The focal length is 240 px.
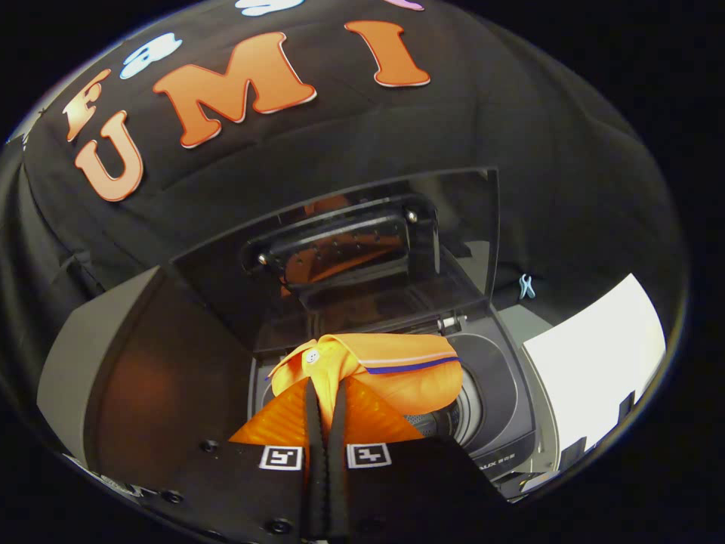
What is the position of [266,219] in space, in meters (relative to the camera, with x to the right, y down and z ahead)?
(-0.099, -0.065, 0.238)

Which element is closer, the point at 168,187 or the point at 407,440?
the point at 407,440

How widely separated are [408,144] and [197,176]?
22.89 inches

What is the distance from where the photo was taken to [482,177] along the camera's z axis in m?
0.244

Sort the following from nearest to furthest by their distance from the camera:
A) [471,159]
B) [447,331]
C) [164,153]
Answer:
[447,331]
[164,153]
[471,159]

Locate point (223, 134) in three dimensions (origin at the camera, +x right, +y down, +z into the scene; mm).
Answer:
(-327, -405, 437)

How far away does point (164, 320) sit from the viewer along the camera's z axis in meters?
0.216

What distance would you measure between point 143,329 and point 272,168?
1.729ft

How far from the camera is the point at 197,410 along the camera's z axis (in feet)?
0.656

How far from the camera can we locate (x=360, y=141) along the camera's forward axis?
1.783 feet

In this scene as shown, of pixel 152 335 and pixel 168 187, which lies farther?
pixel 168 187

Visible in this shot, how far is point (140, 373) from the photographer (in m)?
0.150

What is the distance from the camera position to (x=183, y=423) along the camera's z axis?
167 millimetres

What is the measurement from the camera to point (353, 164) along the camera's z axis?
582 mm

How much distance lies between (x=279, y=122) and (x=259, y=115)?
5.5 centimetres

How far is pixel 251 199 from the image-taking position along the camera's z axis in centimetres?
58.3

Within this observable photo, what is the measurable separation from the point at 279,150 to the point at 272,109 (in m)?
0.136
